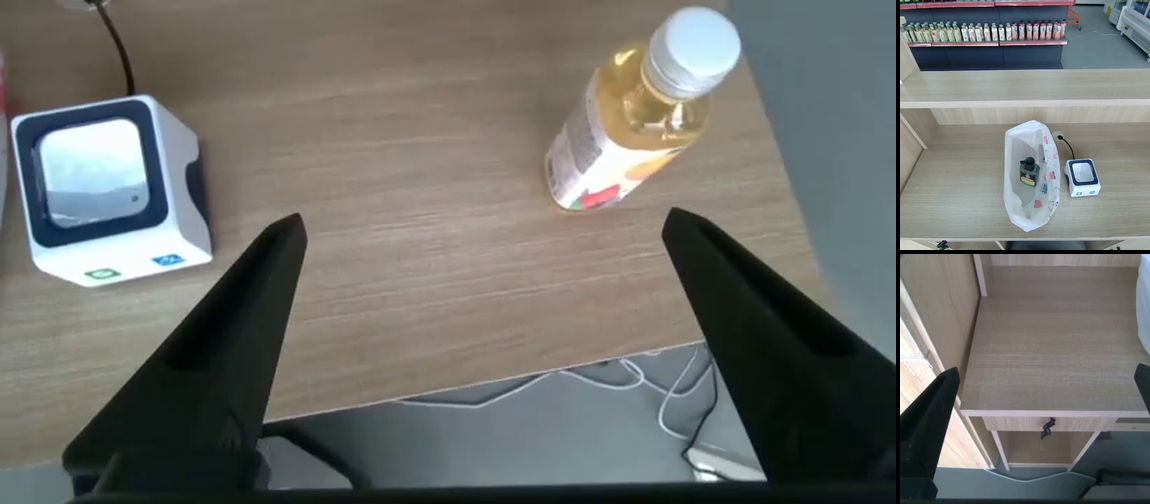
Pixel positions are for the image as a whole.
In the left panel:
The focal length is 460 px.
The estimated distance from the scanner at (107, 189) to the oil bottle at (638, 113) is 33.4 cm.
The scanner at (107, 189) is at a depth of 29.9 cm.
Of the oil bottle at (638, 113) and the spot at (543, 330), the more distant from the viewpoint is the spot at (543, 330).
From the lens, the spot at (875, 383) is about 6.9 cm away.
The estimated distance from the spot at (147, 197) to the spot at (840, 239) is 144.3 cm.
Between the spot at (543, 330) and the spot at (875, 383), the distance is 29.0 cm.
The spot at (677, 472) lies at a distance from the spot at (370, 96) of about 106.6 cm.
